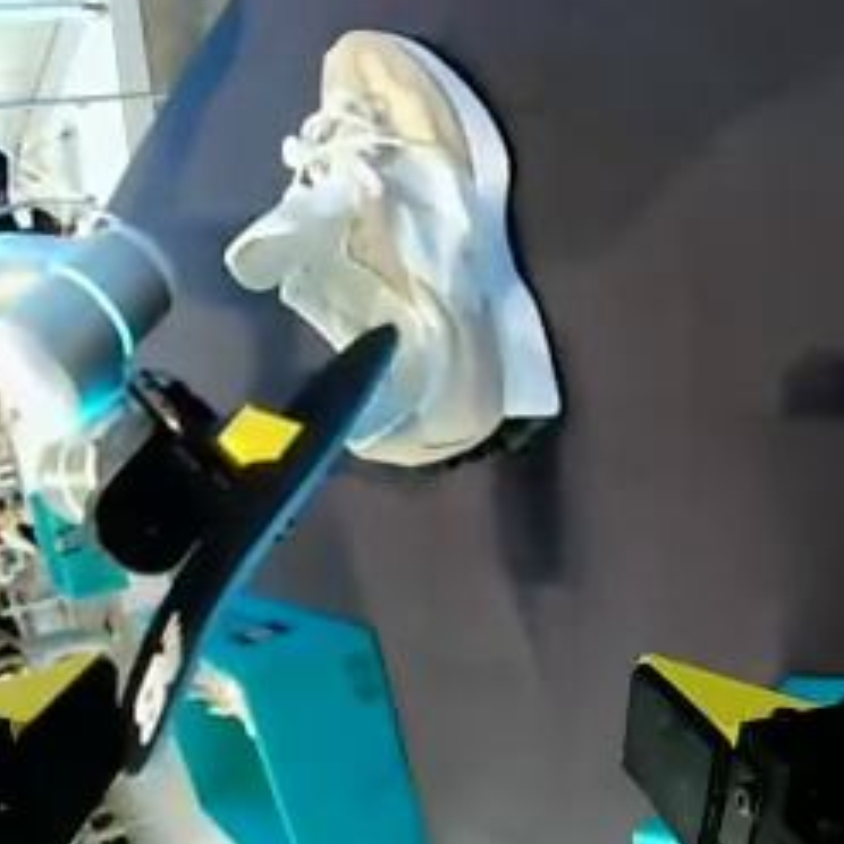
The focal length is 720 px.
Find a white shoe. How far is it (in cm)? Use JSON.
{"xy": [386, 229], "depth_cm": 37.5}
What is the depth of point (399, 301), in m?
0.377
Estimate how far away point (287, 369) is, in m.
0.689
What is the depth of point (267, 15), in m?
0.609
